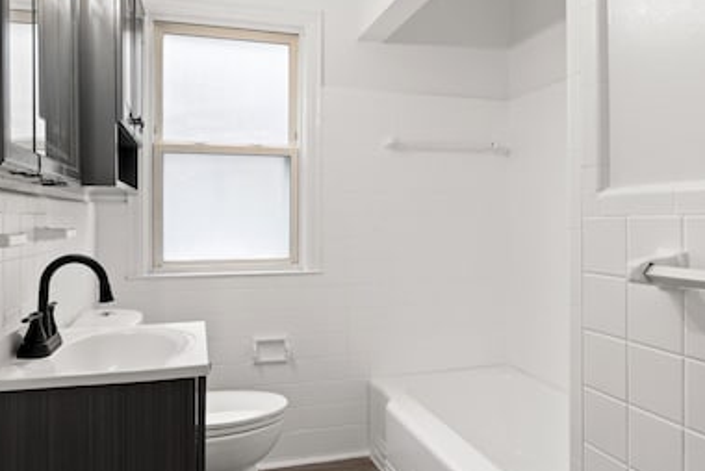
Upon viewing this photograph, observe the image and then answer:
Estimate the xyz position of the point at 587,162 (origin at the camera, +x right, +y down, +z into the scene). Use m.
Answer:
(0.48, -0.15, 1.14)

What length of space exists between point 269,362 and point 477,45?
191 cm

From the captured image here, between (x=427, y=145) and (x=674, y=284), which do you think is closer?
(x=674, y=284)

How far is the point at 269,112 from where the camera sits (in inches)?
107

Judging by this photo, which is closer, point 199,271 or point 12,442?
point 12,442

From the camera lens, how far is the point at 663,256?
3.11 ft

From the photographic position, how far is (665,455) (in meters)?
0.97

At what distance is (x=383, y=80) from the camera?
2731 millimetres

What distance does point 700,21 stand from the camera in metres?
0.90

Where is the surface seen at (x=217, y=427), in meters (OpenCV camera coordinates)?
(-0.44, 0.63, 1.82)

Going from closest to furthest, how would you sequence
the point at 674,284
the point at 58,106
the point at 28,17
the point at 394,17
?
1. the point at 674,284
2. the point at 28,17
3. the point at 58,106
4. the point at 394,17

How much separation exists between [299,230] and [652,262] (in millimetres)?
1941

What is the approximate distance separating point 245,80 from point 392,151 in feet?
2.61

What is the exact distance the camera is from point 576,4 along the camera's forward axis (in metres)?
1.17

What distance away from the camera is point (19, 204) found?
152 centimetres

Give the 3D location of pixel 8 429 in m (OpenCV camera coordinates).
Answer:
(-0.78, 0.44, 1.23)

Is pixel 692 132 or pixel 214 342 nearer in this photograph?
pixel 692 132

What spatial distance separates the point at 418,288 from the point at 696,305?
191cm

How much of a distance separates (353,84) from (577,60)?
5.37ft

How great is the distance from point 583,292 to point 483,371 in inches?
69.6

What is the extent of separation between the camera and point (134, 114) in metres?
2.03

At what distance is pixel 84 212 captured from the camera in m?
2.26

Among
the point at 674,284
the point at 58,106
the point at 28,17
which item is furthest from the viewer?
the point at 58,106
